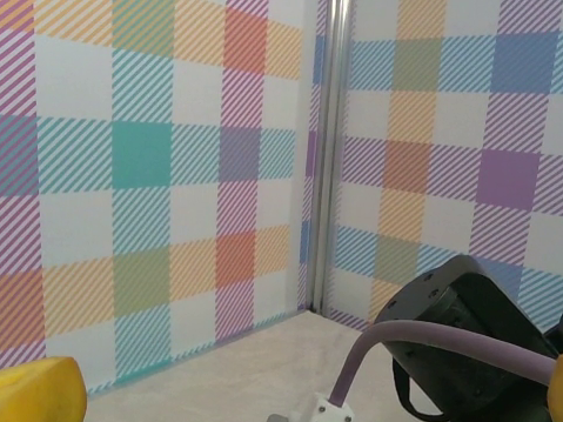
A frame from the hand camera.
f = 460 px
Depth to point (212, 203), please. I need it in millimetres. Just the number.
736

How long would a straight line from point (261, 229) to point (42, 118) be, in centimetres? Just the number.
40.1

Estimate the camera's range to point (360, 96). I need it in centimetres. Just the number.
86.5

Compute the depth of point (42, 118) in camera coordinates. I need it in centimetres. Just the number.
53.5

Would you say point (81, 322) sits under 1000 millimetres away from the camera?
yep

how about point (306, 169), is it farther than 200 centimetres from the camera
nope

